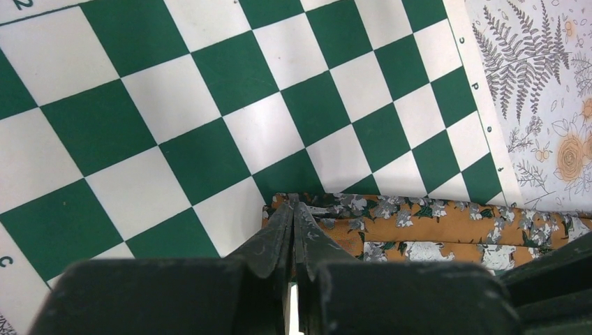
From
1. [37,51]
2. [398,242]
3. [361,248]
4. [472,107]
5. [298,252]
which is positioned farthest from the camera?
[472,107]

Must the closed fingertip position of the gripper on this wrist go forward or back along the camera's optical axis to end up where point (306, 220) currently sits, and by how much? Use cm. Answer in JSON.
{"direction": "back", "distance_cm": 3.5}

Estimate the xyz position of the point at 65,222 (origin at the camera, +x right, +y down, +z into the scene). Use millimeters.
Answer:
(-111, 25, 143)

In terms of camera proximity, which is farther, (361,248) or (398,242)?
(398,242)

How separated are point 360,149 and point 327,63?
60mm

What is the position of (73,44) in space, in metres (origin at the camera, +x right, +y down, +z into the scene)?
(-0.106, -0.060, 0.141)

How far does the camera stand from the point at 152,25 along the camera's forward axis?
153 millimetres

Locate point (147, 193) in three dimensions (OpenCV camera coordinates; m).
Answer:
(-0.078, 0.012, 0.155)

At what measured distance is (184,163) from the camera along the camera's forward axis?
0.528 ft

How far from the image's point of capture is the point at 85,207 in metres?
0.146

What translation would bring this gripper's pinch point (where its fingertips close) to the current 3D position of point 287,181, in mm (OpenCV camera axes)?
(-4, -12, 33)

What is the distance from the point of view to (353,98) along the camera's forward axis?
0.197 metres

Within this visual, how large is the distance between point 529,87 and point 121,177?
32.4 cm

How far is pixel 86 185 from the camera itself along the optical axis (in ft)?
0.477

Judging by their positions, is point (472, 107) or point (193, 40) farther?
point (472, 107)

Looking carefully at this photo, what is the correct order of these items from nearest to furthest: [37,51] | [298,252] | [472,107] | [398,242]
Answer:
[298,252] → [37,51] → [398,242] → [472,107]

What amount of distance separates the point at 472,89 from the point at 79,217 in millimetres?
274

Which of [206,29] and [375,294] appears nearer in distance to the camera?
[375,294]

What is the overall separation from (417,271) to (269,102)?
155 mm

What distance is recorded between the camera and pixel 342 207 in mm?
187

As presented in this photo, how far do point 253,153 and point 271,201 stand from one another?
3.1cm

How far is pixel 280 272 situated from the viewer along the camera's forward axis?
0.070 m

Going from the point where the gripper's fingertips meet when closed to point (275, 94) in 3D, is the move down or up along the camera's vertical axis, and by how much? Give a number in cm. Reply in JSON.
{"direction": "up", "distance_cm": 6.4}

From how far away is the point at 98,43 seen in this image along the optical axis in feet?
0.474

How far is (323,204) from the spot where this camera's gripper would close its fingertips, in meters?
0.040

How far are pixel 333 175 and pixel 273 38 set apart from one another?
9.1cm

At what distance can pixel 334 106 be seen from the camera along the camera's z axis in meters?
0.192
